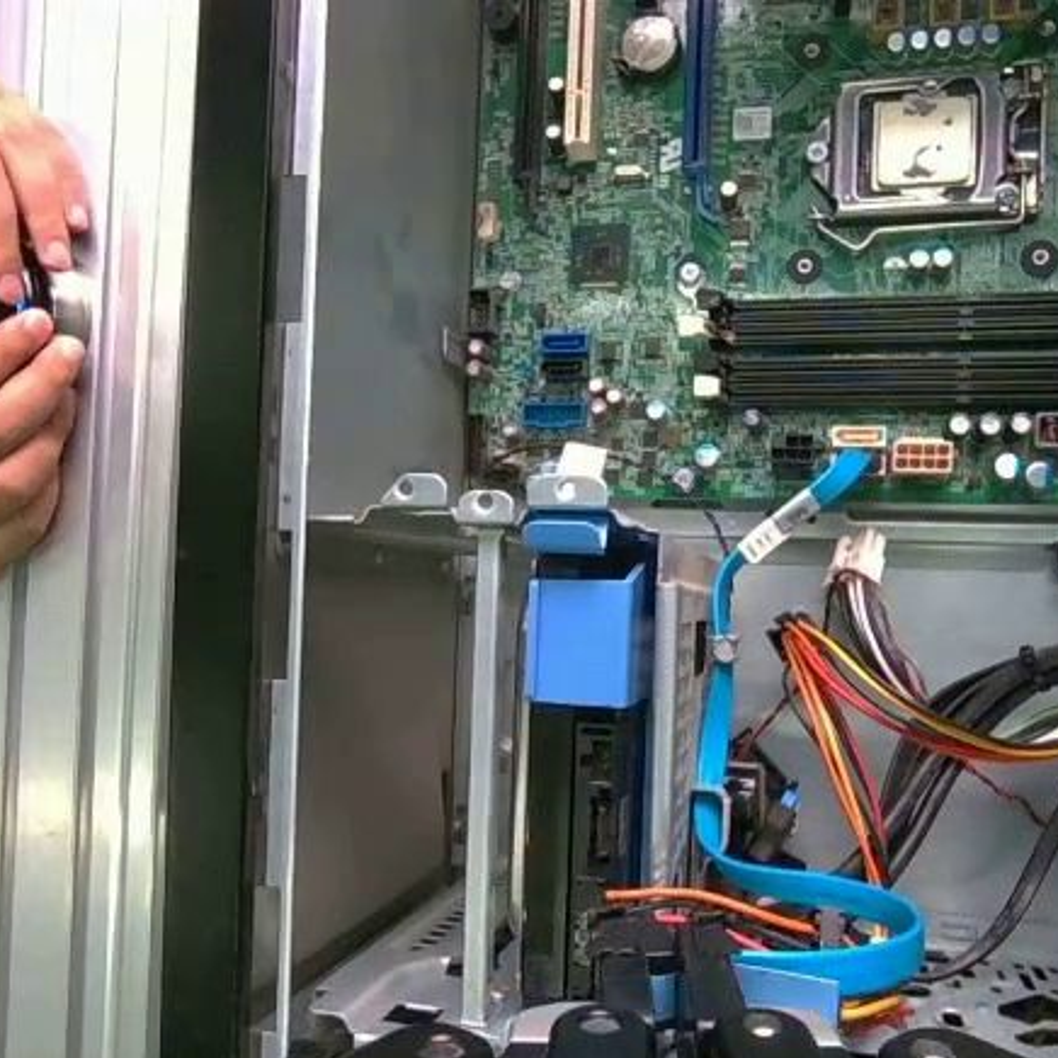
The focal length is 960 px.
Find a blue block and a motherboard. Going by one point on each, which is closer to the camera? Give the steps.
Blue block: at (590, 629), depth: about 20.2 cm
Motherboard: at (785, 231), depth: about 33.2 cm
Compare the depths: 20.2 < 33.2
Answer: blue block
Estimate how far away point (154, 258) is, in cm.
41.3
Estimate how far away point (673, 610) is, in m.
0.21
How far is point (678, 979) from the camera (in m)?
0.15
